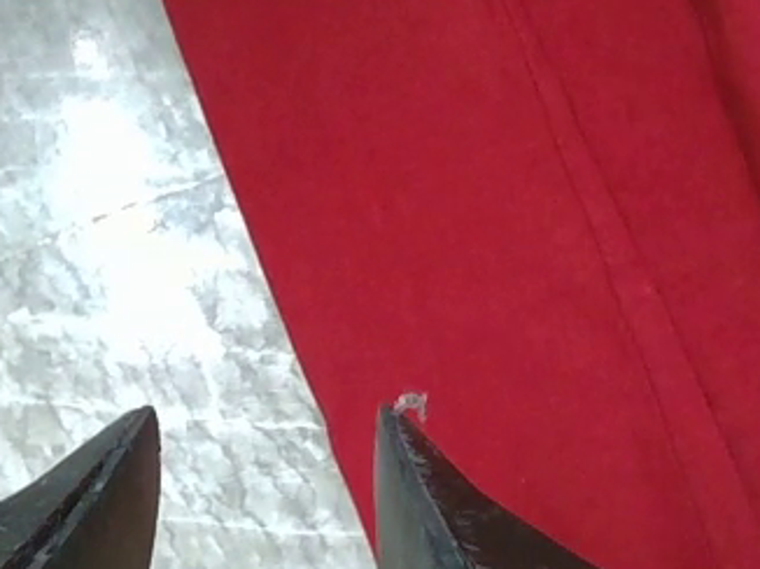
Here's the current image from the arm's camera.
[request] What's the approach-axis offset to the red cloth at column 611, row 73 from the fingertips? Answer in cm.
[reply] 16.0
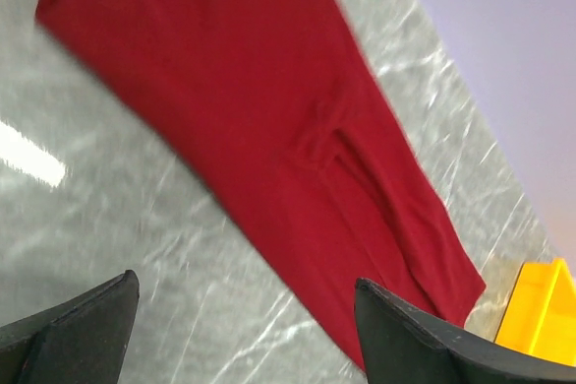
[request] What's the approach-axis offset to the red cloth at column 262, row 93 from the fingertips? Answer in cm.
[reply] 24.7
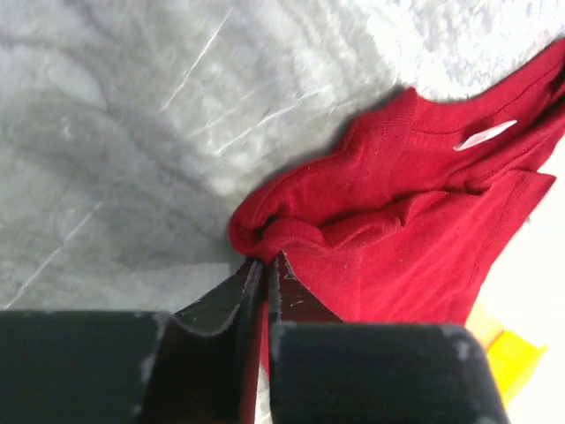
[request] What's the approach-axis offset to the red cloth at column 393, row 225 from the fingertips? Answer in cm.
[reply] 2.8
